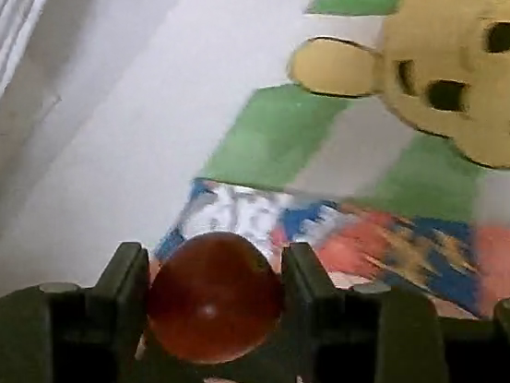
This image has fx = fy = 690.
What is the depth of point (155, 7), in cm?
48.4
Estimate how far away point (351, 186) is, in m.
0.32
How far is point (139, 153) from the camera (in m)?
0.41
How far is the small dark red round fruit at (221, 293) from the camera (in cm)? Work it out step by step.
True span: about 2.8 cm
Edge pixels: (163, 348), (262, 256)
Apparent span = sqrt((262 - 163)^2 + (348 - 256)^2) = 135 px
Depth = focal length * true span / apparent span = 690 * 2.8 / 135 = 14.3 cm
